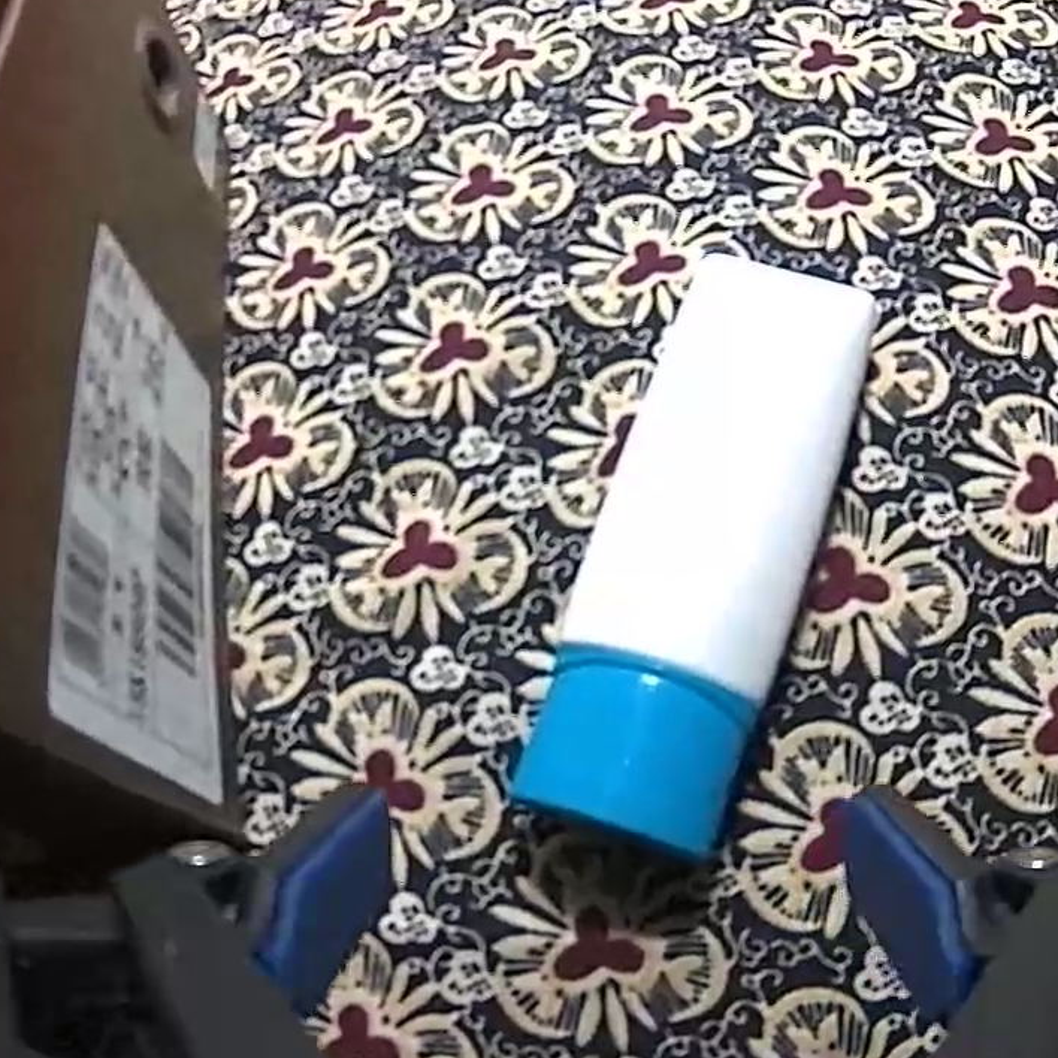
Along the camera's left-right direction, which way would the brown shoebox have to move to get farther from the blue cap @ (640, 752): right or left?
Answer:
left
If this photo were rotated a quarter turn clockwise, which part would the brown shoebox end up in, bottom or top?
Answer:
top
Sweeping your gaze up the frame from its lower edge, which would you notice first, the brown shoebox or the blue cap @ (640, 752)?
Answer:
the blue cap
